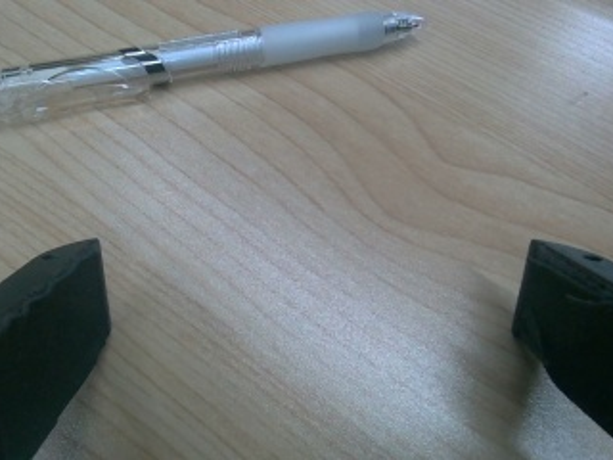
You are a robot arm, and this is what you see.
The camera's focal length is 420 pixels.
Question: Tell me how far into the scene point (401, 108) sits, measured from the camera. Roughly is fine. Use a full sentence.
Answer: Point (401, 108) lies at roughly 13 centimeters from the camera.

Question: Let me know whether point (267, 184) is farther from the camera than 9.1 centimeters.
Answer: yep

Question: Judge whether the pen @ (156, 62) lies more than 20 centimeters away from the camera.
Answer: nope

